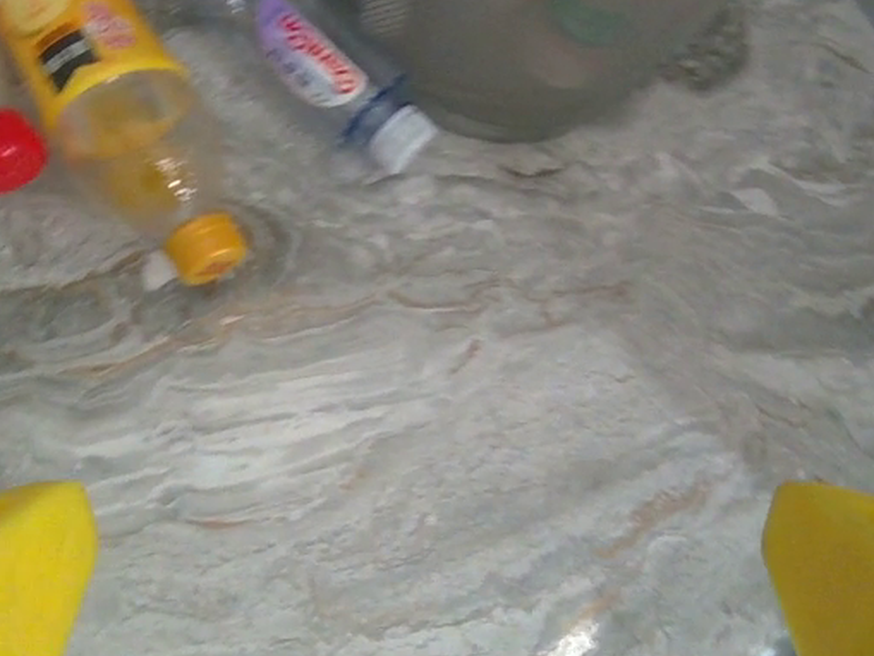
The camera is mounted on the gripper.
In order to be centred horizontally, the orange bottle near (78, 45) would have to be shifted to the right.
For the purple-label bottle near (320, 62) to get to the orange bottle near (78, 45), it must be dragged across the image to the left.
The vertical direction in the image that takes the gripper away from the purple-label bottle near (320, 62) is down.
